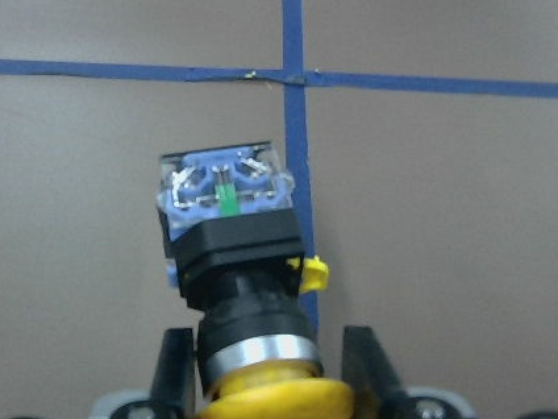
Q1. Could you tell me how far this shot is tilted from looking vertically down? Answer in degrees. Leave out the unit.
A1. 35

